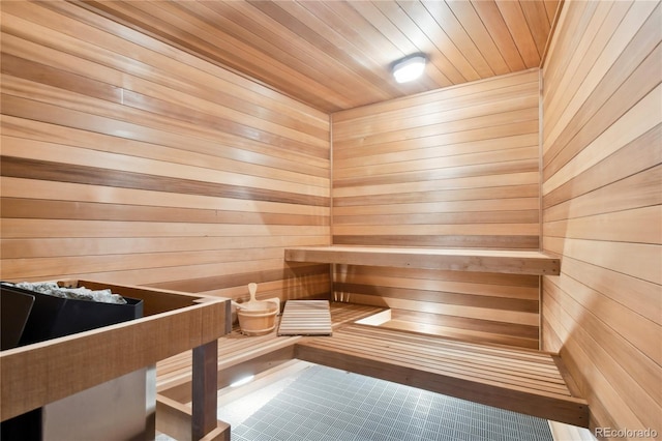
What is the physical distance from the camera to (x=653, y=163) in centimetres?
78

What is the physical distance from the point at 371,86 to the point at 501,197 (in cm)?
121

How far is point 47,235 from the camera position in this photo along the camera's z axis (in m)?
1.45

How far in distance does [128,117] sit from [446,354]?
207 cm

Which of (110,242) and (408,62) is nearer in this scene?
(110,242)

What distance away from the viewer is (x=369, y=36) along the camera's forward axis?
73.9 inches

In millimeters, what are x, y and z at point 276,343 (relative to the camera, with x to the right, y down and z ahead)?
(-310, 699, 1935)

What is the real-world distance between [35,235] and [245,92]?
1443 millimetres

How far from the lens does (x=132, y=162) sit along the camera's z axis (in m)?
1.73

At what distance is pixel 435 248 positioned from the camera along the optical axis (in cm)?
247

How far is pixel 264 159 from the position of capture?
96.3 inches

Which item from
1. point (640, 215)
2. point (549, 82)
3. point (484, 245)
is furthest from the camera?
point (484, 245)

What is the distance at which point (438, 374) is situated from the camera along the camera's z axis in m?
1.59

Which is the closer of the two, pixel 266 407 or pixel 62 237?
pixel 62 237

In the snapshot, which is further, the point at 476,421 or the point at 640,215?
the point at 476,421

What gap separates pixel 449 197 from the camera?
2480mm

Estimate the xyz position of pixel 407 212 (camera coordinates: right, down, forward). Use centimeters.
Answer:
(60, -6, 266)

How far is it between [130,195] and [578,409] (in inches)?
85.2

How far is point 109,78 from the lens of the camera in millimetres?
1641

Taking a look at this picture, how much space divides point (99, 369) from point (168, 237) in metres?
1.35

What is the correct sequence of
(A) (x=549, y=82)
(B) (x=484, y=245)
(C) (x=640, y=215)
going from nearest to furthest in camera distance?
(C) (x=640, y=215) → (A) (x=549, y=82) → (B) (x=484, y=245)

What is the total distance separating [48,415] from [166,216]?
1.27 m

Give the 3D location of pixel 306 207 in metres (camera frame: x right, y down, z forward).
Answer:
(-0.20, -0.11, 2.81)
